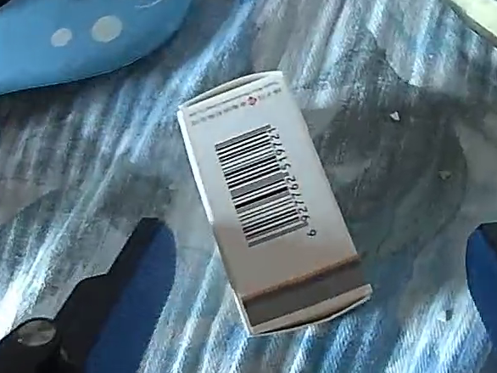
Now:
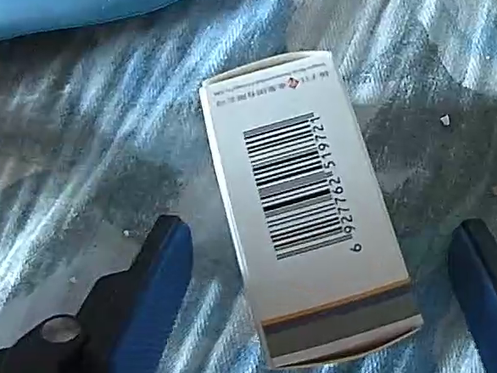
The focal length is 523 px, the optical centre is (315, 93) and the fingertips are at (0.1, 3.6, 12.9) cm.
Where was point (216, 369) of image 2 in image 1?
[215, 344]
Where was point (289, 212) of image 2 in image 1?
[256, 207]
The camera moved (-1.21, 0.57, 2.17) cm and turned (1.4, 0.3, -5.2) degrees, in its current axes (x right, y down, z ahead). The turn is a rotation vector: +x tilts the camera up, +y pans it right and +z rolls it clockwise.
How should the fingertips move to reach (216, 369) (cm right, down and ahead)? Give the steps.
In image 1: (215, 344)
Lens distortion: too large to triangulate
Depth by eye ≈ 11.1 cm
Right of the camera ≈ -2.4 cm
Down from the camera ≈ 6.6 cm
Offset = (right, down, depth) - fingertips = (-2.4, 6.6, 11.1) - (0.1, 3.6, 12.9) = (-2.5, 3.0, -1.8) cm
Is that point where the fingertips would close? no
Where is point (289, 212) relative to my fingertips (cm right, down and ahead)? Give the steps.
In image 1: (256, 207)
Lens distortion: small
Corrected for the turn = (256, 207) rotated by (-1.4, -0.3, 5.2) degrees = (242, 215)
Disparity in x = 242 - 289 = -47 px
Pixels from centre = 242 - 315 = -73 px
Depth = (focal length * move right - pixels from centre * move ahead) / disparity = (523 * (-1.21) - (-73) * 2.17) / (-47) = (-632.83 - (-158.41)) / (-47) = -474.42 / (-47) = 10.1 cm
Right of the camera = (x - centre x) * depth / focal length = (289 - 315) * 10.1 / 523 = -0.5 cm
Down from the camera = (y - centre y) * depth / focal length = (212 - 93) * 10.1 / 523 = 2.3 cm
Offset = (right, down, depth) - fingertips = (-0.5, 2.3, 10.1) - (0.1, 3.6, 12.9) = (-0.6, -1.3, -2.8) cm
Is that point where the fingertips would close? no
